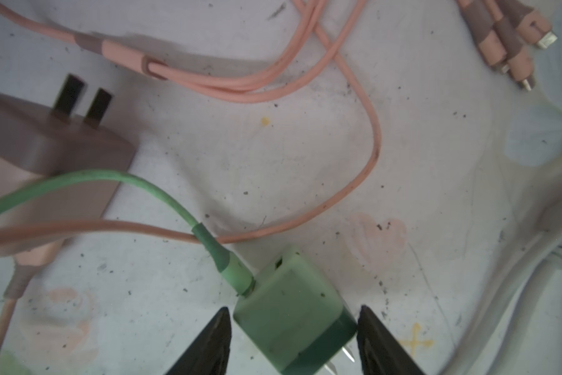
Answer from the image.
Prompt: Is the green charger at (294, 317) higher or lower than the gripper's aim point in the wrist camera, and by what distance (inches)?
Response: up: 0.1 inches

